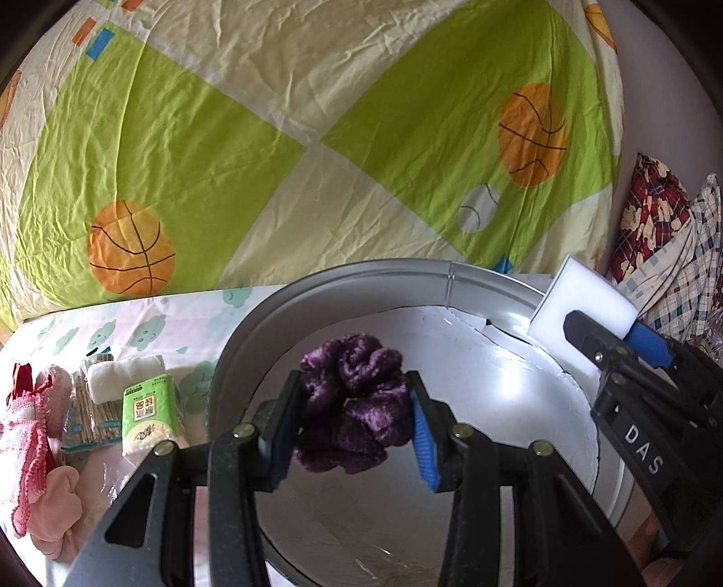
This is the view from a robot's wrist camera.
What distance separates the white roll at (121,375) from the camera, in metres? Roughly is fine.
0.17m
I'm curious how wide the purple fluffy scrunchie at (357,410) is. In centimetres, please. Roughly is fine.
4cm
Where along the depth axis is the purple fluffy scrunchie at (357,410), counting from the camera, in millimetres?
93mm
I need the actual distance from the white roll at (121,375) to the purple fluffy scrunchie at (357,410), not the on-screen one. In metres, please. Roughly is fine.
0.21m
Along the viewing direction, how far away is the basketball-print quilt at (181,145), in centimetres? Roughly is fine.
20cm
